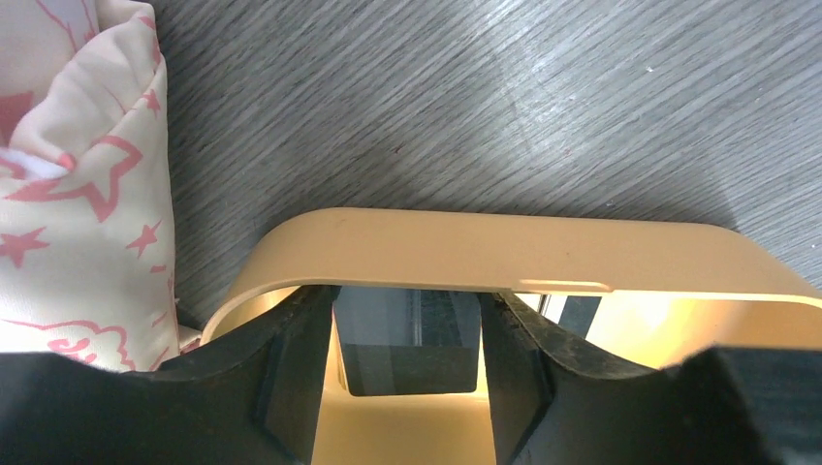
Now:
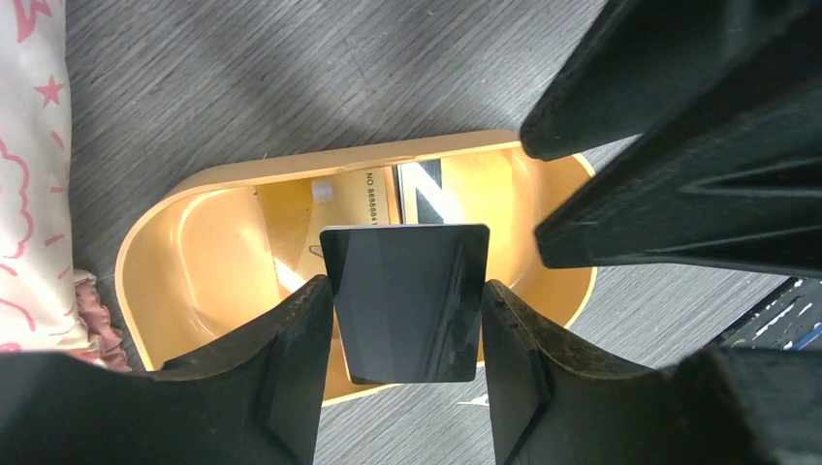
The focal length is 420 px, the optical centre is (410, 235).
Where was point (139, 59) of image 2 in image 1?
[250, 125]
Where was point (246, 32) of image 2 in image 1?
[382, 94]
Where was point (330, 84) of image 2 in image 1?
[482, 160]
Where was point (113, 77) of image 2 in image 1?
[222, 144]
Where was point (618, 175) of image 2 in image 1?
moved
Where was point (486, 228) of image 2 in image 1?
out of view
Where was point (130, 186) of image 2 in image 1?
[238, 255]
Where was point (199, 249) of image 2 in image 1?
hidden
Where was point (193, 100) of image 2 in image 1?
[310, 172]
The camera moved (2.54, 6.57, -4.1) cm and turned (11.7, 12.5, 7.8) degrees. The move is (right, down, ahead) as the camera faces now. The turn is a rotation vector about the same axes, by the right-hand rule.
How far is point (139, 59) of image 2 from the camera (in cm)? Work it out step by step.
In image 1: (250, 125)
Lens distortion: small
With the camera's turn undone = (250, 125) rotated by (-11.7, -12.5, -7.8) degrees = (131, 237)
Disparity in y = 237 − 59 = 178 px
Pixels from centre = 237 − 235 = 2 px
Depth = (focal length × move down − pixels from centre × move ahead) ÷ disparity = (420 × 6.57 − 2 × (-4.1)) ÷ 178 = (2759.4 − (-8.2)) ÷ 178 = 2767.6 ÷ 178 = 15.5 cm
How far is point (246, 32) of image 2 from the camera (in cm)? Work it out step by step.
In image 1: (382, 94)
Lens distortion: small
With the camera's turn undone = (382, 94) rotated by (-11.7, -12.5, -7.8) degrees = (277, 192)
Disparity in y = 192 − 32 = 160 px
Pixels from centre = 192 − 235 = -43 px
Depth = (focal length × move down − pixels from centre × move ahead) ÷ disparity = (420 × 6.57 − (-43) × (-4.1)) ÷ 160 = (2759.4 − 176.3) ÷ 160 = 2583.1 ÷ 160 = 16.1 cm
